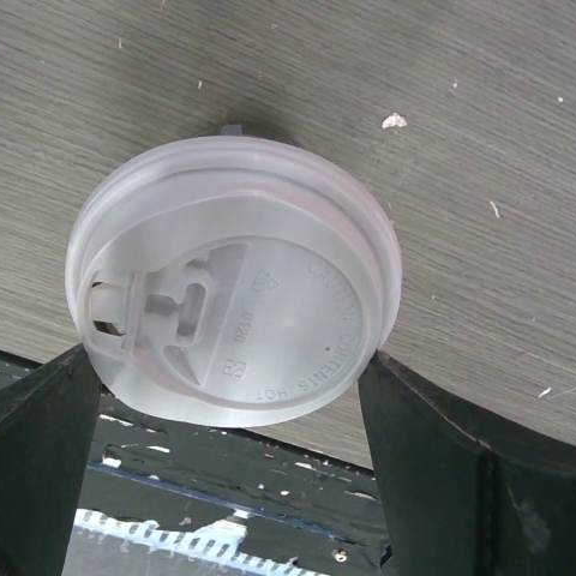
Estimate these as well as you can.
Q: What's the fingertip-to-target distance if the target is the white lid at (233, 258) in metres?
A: Approx. 0.039 metres.
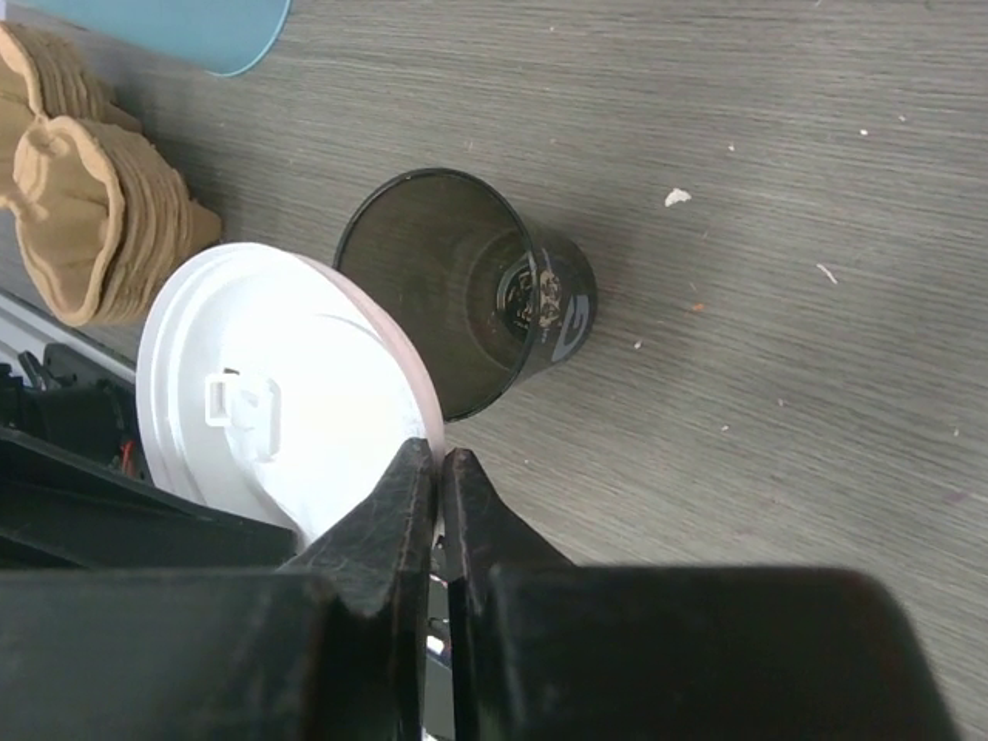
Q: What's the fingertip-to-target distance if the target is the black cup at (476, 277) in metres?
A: Approx. 0.174 metres.
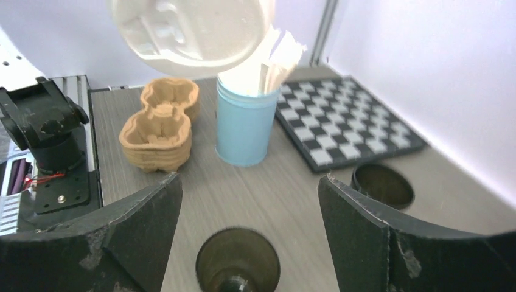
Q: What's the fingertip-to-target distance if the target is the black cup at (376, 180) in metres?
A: Approx. 0.341 metres.
